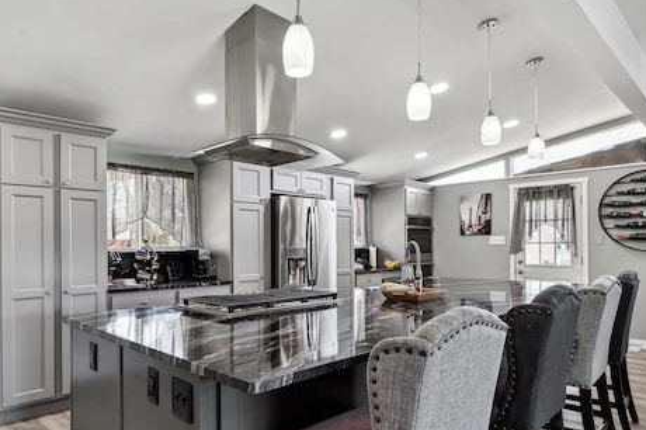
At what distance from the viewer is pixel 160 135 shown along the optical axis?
4.03 metres

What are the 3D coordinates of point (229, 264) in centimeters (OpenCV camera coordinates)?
(-91, 49, 429)

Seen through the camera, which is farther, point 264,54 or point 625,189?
point 625,189

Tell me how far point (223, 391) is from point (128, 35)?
2.27 m

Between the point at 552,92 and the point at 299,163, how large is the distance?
3.11 metres

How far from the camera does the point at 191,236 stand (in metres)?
4.59

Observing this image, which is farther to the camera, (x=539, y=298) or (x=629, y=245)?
(x=629, y=245)

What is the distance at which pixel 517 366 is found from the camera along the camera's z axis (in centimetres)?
173

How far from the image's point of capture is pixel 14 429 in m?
2.77

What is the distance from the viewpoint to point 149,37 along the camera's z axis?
2722 millimetres

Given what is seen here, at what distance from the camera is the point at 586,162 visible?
615cm

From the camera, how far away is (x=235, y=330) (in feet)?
5.36

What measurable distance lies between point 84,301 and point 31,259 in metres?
0.50

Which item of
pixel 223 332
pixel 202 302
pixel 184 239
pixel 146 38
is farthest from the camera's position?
pixel 184 239

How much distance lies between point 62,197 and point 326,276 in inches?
111

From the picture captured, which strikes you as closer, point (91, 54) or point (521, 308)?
point (521, 308)

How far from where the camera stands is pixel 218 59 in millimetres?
3107

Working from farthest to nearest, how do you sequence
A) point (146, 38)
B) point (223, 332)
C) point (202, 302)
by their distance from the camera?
1. point (146, 38)
2. point (202, 302)
3. point (223, 332)

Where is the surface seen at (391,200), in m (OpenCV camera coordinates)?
(0.98, -0.20, 6.82)

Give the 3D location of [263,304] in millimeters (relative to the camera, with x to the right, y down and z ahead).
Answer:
(-279, 415, 2052)

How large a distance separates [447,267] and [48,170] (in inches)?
224

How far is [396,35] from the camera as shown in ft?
10.9

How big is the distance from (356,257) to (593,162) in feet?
10.6
